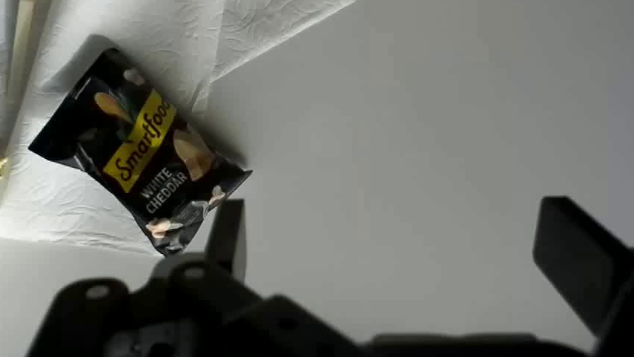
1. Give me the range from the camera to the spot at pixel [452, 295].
25.1 inches
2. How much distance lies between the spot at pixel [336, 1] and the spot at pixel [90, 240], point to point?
13.0 inches
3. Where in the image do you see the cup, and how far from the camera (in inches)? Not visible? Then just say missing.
missing
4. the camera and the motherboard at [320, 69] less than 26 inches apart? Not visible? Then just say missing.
missing
